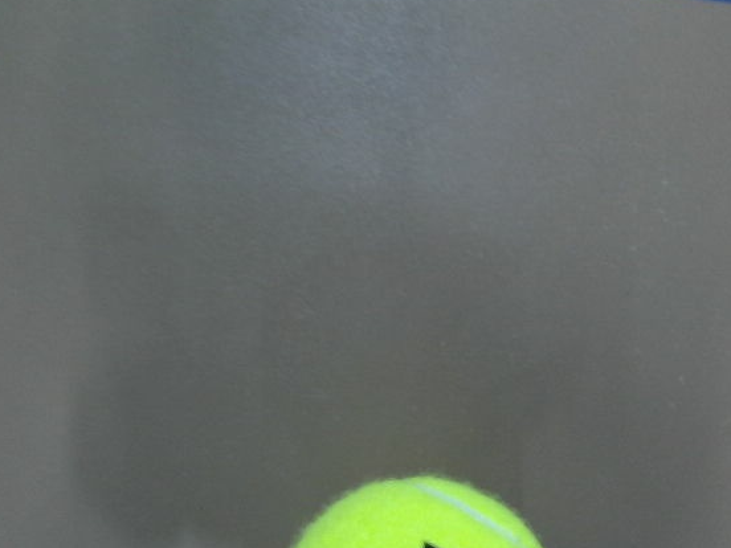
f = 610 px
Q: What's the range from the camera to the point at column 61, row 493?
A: About 171 millimeters
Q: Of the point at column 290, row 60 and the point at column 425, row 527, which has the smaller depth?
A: The point at column 425, row 527
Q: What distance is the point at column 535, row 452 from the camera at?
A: About 186 millimeters
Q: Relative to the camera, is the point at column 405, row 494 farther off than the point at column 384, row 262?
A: No
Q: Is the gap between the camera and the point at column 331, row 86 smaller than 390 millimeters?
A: Yes
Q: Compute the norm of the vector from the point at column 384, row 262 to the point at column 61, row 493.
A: About 114 millimeters
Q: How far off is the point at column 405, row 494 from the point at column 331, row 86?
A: About 122 millimeters
